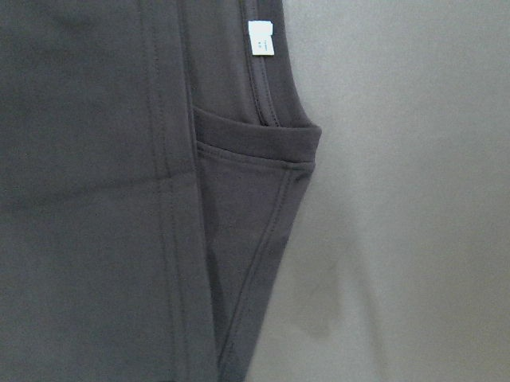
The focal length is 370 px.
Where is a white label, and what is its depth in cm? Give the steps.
Pixel: (259, 29)
Edge pixels: (260, 21), (262, 55)
Span in pixels = sqrt((262 - 260)^2 + (55 - 21)^2) = 34 px
Real span: about 1.9 cm
Depth = focal length * real span / span in pixels = 370 * 1.9 / 34 = 20.7 cm
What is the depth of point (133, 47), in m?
0.20
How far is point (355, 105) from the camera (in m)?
0.21
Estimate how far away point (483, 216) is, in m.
0.20
